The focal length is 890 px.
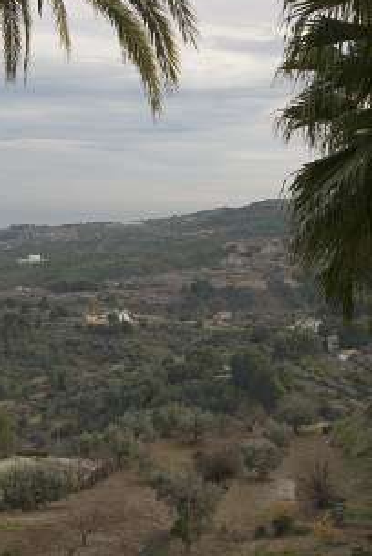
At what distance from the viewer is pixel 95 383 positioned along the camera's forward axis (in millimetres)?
59919

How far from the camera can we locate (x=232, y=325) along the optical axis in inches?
3185

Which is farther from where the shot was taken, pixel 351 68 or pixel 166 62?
pixel 166 62

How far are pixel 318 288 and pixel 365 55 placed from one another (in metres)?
1.84

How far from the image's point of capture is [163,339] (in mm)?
76402

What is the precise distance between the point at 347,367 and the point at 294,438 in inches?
683

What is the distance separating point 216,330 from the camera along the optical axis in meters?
77.0

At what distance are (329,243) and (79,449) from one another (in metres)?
37.5

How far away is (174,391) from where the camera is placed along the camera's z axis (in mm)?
52327

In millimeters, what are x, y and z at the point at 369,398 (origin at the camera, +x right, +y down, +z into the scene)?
(9614, 6279, 48223)

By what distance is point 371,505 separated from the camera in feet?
94.8

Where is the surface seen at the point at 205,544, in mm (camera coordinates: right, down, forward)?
(508, 7470, 25800)

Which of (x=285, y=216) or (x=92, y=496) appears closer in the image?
(x=285, y=216)

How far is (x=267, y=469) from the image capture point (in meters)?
35.9

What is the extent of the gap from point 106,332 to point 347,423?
1906 inches

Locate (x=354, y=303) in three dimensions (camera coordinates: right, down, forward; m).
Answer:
(1.26, 0.18, 6.80)

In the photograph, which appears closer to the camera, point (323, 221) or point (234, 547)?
point (323, 221)

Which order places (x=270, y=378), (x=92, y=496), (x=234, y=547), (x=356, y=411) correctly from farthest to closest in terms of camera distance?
(x=270, y=378) → (x=356, y=411) → (x=92, y=496) → (x=234, y=547)

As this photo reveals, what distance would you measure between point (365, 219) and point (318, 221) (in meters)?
0.31

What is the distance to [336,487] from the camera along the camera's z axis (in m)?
32.0

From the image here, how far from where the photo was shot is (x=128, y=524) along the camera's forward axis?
28.1 metres

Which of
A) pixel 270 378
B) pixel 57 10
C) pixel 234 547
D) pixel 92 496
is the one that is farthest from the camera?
pixel 270 378

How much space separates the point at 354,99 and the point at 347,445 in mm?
24267
